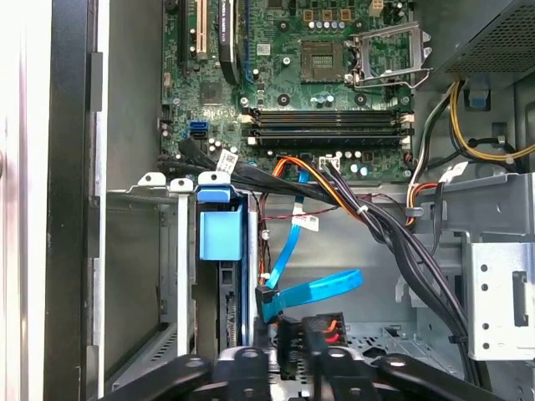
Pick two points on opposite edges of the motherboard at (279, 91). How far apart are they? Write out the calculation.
True size ≈ 24.2 cm
Edges: (162, 91), (410, 91)
Apparent size = 410 - 162 = 248 px
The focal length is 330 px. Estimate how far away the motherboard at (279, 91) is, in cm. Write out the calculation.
Distance = focal length × true size / apparent size = 330 × 24.2 / 248 = 32.2 cm
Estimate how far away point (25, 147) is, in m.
0.35
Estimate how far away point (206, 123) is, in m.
0.32
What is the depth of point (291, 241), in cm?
26.5
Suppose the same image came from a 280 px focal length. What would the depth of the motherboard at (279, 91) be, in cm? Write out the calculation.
Distance = focal length × true size / apparent size = 280 × 24.2 / 248 = 27.3 cm
